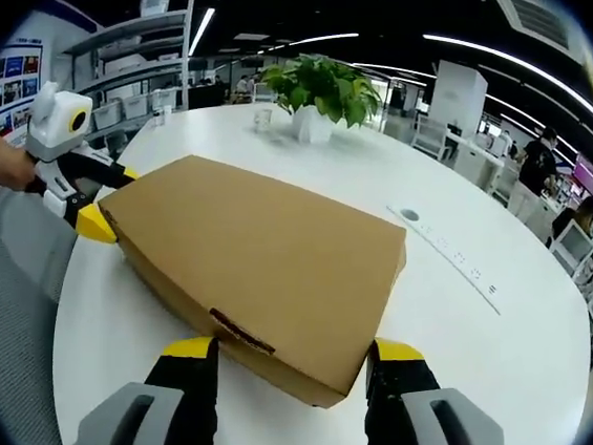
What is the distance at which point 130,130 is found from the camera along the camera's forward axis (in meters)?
2.196

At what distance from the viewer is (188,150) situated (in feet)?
1.887

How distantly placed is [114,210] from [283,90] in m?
0.603

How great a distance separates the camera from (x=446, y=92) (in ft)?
11.915

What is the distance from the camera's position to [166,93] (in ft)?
5.308

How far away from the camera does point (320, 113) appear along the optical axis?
572mm

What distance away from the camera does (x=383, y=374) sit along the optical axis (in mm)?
67

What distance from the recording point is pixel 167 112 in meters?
1.029

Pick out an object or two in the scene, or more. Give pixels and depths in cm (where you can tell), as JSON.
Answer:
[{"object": "box", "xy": [260, 260], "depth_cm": 13.1}, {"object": "potted plant", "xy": [317, 92], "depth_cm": 55.7}, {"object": "small glass", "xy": [261, 117]}, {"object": "cable port", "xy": [407, 215]}]

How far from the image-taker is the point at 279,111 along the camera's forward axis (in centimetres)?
125.2

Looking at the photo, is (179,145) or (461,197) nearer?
(461,197)

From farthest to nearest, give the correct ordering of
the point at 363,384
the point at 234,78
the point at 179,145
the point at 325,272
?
the point at 234,78 → the point at 179,145 → the point at 363,384 → the point at 325,272

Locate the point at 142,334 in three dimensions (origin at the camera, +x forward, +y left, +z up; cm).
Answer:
(15.9, 15.2, -10.8)

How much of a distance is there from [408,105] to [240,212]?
643.1 cm

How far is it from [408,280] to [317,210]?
17.2 centimetres

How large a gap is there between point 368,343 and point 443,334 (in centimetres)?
18.2

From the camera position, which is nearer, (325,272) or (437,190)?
(325,272)

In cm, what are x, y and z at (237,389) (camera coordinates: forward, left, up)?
(13.9, 4.7, -13.6)
